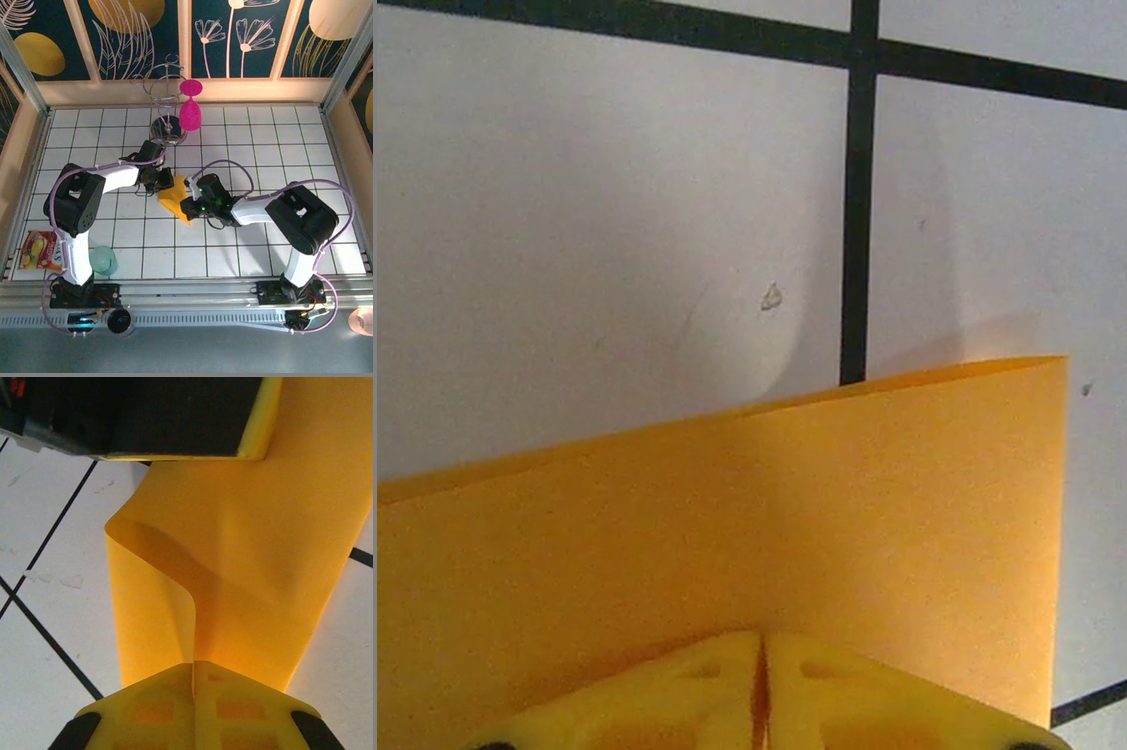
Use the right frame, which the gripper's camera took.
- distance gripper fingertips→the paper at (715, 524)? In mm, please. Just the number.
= 21
